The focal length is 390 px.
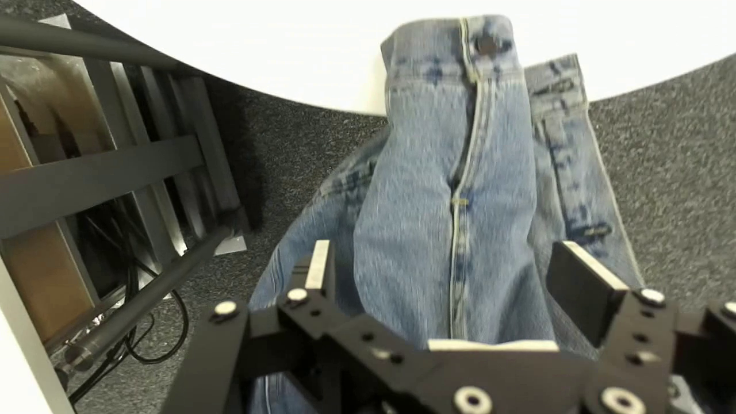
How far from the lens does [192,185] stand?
1.074 m

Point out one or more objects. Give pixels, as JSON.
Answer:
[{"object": "jacket sleeve", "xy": [425, 241]}]

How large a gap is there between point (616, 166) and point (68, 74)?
1.334 meters

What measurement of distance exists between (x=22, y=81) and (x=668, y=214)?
5.295 ft

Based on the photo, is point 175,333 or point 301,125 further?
point 175,333

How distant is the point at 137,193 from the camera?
84.6cm

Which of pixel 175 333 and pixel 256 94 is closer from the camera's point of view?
pixel 256 94

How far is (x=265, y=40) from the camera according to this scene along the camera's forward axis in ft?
1.184

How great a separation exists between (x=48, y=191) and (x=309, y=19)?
476 millimetres

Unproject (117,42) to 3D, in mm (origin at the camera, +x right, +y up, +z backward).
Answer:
(-445, 298, -717)

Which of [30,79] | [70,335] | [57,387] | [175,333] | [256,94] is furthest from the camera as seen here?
[175,333]

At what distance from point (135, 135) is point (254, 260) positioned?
1.564 ft

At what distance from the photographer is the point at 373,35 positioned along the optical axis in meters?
0.354

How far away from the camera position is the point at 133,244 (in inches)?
33.31

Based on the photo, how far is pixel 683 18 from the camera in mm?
331

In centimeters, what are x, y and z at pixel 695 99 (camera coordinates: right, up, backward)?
(88.8, 28.6, -104.9)

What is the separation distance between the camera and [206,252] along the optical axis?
0.887 m

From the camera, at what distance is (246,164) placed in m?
1.134
